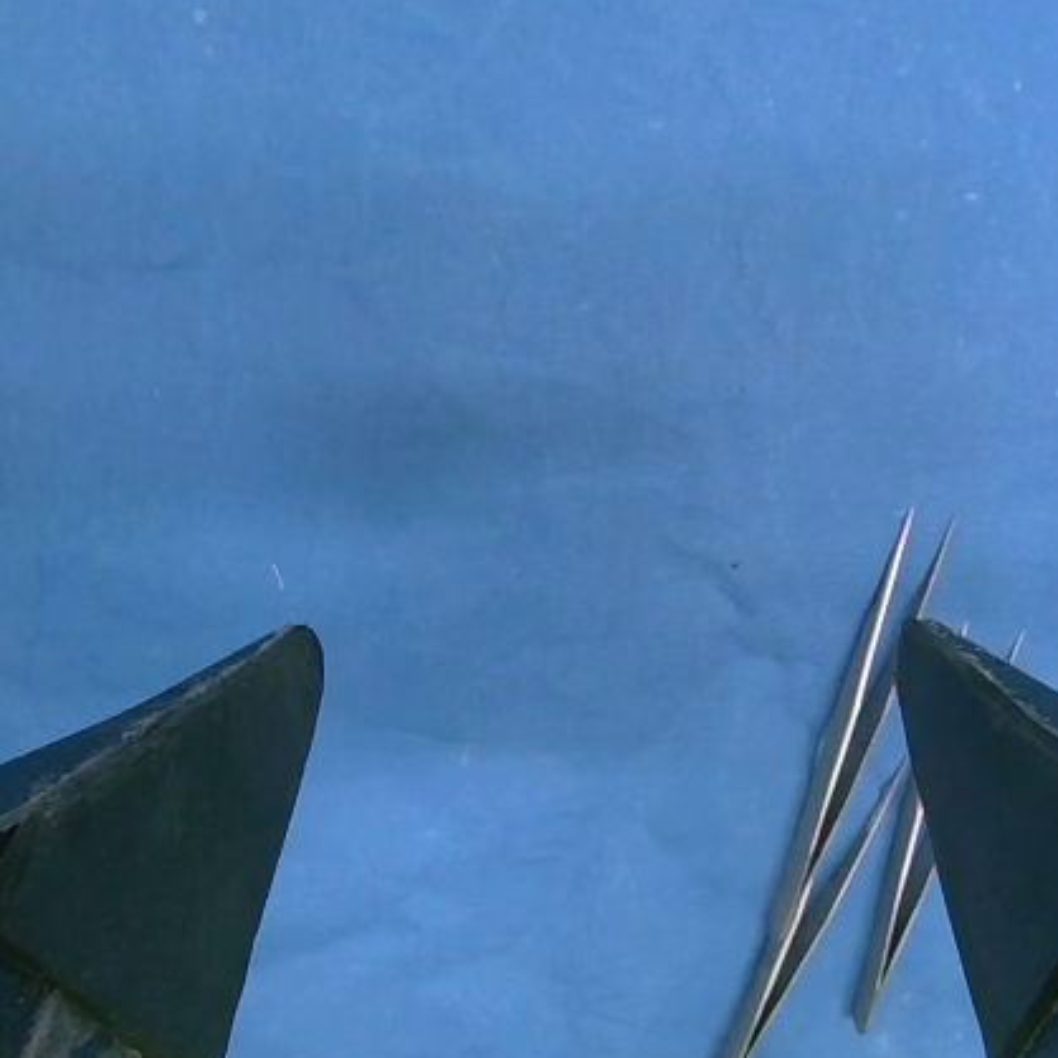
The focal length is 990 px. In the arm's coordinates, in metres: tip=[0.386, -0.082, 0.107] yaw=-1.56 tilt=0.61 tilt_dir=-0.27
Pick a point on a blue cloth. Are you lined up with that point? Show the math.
Blue cloth: at (482, 267)
Going straight down, the gripper lands at: (554, 488)
Offset right in the picture: about -0.014 m
Offset up in the picture: about 0.049 m
Picture right, in the arm's axes = (cos(yaw), sin(yaw)) = (cos(-1.56), sin(-1.56)) = (0.011, -1.000)
Picture up, in the arm's axes = (-sin(yaw), cos(yaw)) = (1.000, 0.011)
Move = offset right * picture right + offset up * picture up = -0.014 * (0.011, -1.000) + 0.049 * (1.000, 0.011) = (0.049, 0.015) m
New position = tip + move = (0.386, -0.082) + (0.049, 0.015) = (0.435, -0.067) m
Distance to move = sqrt(0.049^2 + 0.015^2) = 0.051 m
Lined up (within 0.02 m)? 0.051 >= 0.02, so no
